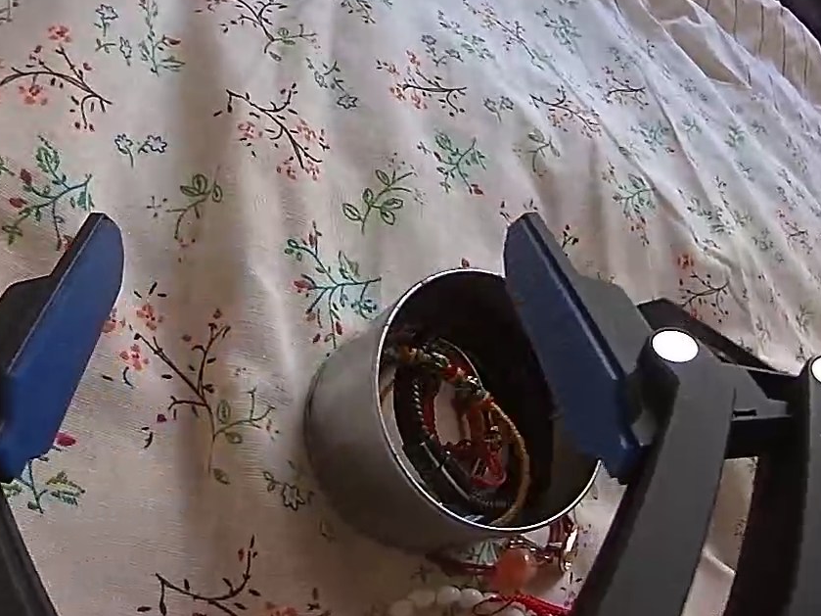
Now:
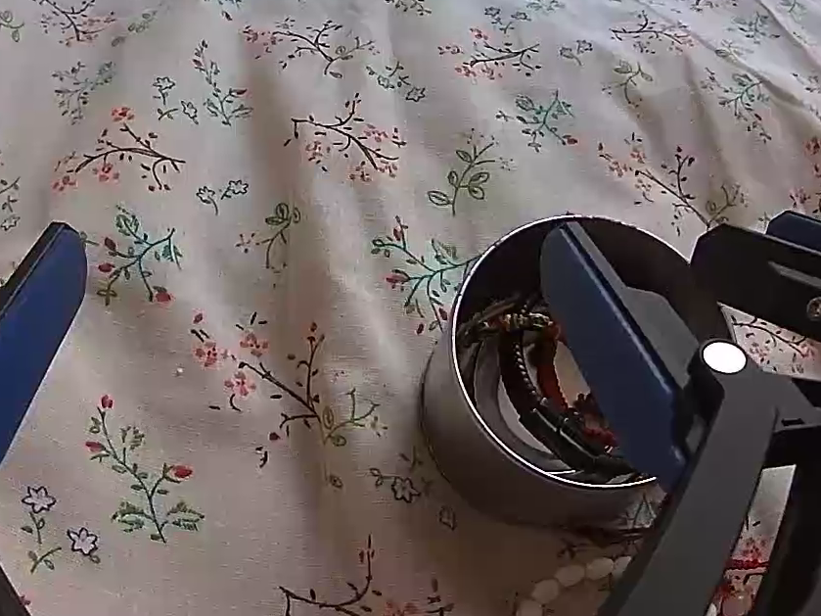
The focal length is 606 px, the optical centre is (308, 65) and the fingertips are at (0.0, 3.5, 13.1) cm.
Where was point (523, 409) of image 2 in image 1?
[408, 441]
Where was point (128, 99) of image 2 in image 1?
[68, 19]
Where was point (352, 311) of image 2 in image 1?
[264, 310]
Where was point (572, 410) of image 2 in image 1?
[447, 452]
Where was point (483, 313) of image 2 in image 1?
[391, 340]
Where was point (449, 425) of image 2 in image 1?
[345, 439]
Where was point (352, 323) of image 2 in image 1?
[263, 322]
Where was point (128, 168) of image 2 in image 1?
[57, 97]
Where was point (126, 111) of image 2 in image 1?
[64, 31]
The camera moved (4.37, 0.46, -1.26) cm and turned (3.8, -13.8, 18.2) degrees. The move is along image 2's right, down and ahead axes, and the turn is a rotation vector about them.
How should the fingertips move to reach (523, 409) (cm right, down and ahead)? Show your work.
Same point in image 1: (408, 441)
Lens distortion: large, but it has little effect on this depth
With the camera's turn undone = (408, 441) rotated by (-3.8, 13.8, -18.2) degrees = (715, 458)
Shift in x = 715 - 523 = 192 px
Pixels from centre = 715 - 308 = 407 px
Depth = (focal length * move right - pixels from centre * move ahead) / shift = (606 * 4.37 - 407 * (-1.26)) / 192 = (2648.22 - (-512.82)) / 192 = 3161.04 / 192 = 16.5 cm
Right of the camera ≈ 7.0 cm
Down from the camera ≈ 11.2 cm
From the fingertips = (right, down, depth) - fingertips = (7.0, 11.2, 16.5) - (0.0, 3.5, 13.1) = (7.0, 7.7, 3.4) cm
Between the fingers? no
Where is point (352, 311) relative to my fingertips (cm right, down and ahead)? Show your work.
Same point in image 1: (264, 310)
Lens distortion: small
With the camera's turn undone = (264, 310) rotated by (-3.8, 13.8, -18.2) degrees = (500, 343)
Shift in x = 500 - 352 = 148 px
Pixels from centre = 500 - 308 = 192 px
Depth = (focal length * move right - pixels from centre * move ahead) / shift = (606 * 4.37 - 192 * (-1.26)) / 148 = (2648.22 - (-241.92)) / 148 = 2890.14 / 148 = 19.5 cm
Right of the camera ≈ 1.5 cm
Down from the camera ≈ 8.5 cm
From the fingertips = (right, down, depth) - fingertips = (1.5, 8.5, 19.5) - (0.0, 3.5, 13.1) = (1.5, 5.0, 6.4) cm
Between the fingers? no
